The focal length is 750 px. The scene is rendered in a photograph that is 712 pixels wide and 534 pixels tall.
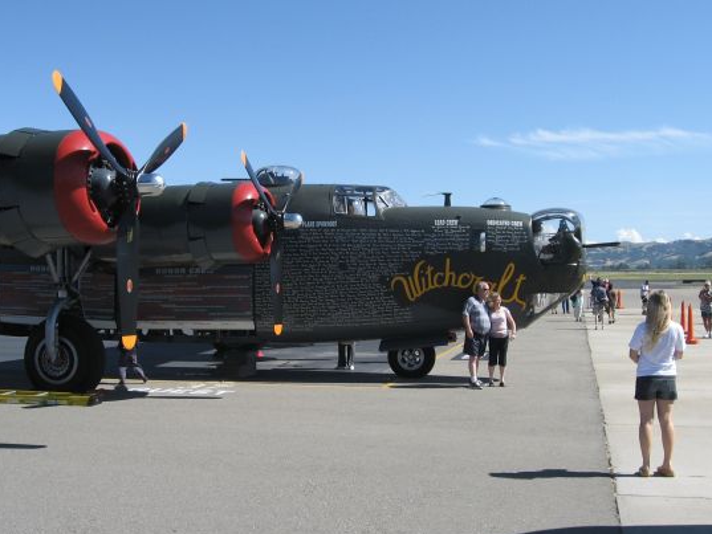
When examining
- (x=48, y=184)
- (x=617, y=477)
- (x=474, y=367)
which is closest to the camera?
(x=617, y=477)

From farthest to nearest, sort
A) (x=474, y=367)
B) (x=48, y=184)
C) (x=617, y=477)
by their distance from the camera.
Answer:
(x=474, y=367) → (x=48, y=184) → (x=617, y=477)

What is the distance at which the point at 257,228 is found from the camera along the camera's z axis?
13.7 m

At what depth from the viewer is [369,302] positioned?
45.9ft

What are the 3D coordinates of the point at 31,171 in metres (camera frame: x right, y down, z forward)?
(-4.15, -1.22, 9.55)

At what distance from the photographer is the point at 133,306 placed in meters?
10.5

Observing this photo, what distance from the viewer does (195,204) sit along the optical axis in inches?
529

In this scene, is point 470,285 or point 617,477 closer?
point 617,477

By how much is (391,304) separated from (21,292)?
7108 millimetres

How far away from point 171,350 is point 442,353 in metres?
7.79

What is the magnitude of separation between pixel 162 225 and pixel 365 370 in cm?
562

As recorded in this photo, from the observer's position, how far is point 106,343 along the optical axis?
82.7 ft

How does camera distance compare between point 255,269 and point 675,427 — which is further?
point 255,269

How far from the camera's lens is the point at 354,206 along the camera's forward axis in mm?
14275

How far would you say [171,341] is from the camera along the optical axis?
14.8 m

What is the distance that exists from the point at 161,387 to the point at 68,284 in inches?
103

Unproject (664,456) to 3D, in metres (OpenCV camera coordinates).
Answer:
(2.83, 1.74, 7.00)

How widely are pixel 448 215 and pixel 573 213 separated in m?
2.35

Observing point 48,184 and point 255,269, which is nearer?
point 48,184

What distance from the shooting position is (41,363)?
11.9 m

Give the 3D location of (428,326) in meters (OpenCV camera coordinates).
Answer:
(1.35, 1.10, 14.00)

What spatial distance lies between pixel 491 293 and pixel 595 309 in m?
18.5

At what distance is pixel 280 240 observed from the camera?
13963mm
